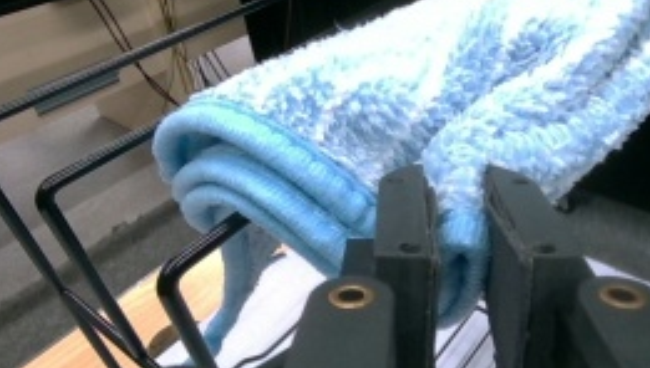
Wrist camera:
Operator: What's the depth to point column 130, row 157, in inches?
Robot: Approximately 72.4 in.
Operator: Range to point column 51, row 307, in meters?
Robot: Approximately 1.351 m.
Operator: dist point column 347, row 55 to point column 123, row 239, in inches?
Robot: Approximately 59.3 in.
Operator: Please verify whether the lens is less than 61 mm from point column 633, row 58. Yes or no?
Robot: No.
